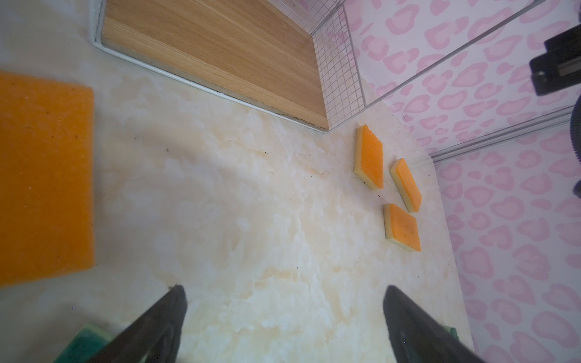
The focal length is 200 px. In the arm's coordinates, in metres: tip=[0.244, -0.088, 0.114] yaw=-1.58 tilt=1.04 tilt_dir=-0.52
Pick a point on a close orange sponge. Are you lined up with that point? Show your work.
Close orange sponge: pixel (44, 175)
Going straight down, the gripper lands at: (198, 286)
Error right in the image ≈ -0.105 m
Error up in the image ≈ 0.061 m
Image right, in the arm's axes = (cos(yaw), sin(yaw)) = (cos(-1.58), sin(-1.58)) = (-0.009, -1.000)
Image up, in the arm's axes = (-sin(yaw), cos(yaw)) = (1.000, -0.009)
Move = error right × image right + error up × image up = -0.105 × (-0.009, -1.000) + 0.061 × (1.000, -0.009) = (0.062, 0.104) m
Goal = tip + move = (0.244, -0.088) + (0.062, 0.104) = (0.306, 0.016) m
Distance to move = √(0.062² + 0.104²) = 0.121 m
Lined up (within 0.02 m)? 0.121 ≥ 0.02, so no
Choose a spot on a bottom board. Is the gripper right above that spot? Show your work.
Bottom board: pixel (220, 53)
Going straight down, the gripper lands at: (198, 286)
Error right in the image ≈ -0.014 m, ignoring height (the point only appears right of the landing spot because of the viewpoint)
Error up in the image ≈ 0.229 m
Image right, in the arm's axes = (cos(yaw), sin(yaw)) = (cos(-1.58), sin(-1.58)) = (-0.009, -1.000)
Image up, in the arm's axes = (-sin(yaw), cos(yaw)) = (1.000, -0.009)
Move = error right × image right + error up × image up = -0.014 × (-0.009, -1.000) + 0.229 × (1.000, -0.009) = (0.229, 0.012) m
Goal = tip + move = (0.244, -0.088) + (0.229, 0.012) = (0.473, -0.076) m
Distance to move = √(0.229² + 0.012²) = 0.229 m
Lined up (within 0.02 m)? 0.229 ≥ 0.02, so no
